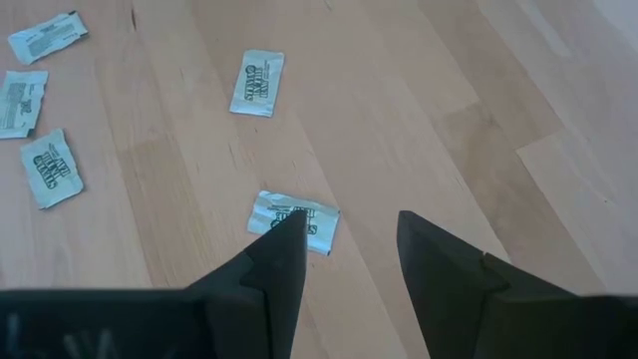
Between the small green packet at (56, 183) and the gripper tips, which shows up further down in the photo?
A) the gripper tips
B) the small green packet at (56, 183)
A) the gripper tips
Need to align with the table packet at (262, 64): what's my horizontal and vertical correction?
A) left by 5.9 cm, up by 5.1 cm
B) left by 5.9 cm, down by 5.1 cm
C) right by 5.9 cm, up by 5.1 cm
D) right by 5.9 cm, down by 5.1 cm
A) left by 5.9 cm, up by 5.1 cm
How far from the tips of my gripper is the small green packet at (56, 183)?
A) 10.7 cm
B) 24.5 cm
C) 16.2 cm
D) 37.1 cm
B) 24.5 cm
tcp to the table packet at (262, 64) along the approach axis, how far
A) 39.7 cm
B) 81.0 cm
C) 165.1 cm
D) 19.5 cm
D) 19.5 cm
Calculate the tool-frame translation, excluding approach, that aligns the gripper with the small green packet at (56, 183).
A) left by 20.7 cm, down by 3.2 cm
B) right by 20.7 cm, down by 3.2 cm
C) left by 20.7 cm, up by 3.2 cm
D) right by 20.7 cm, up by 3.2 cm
A) left by 20.7 cm, down by 3.2 cm
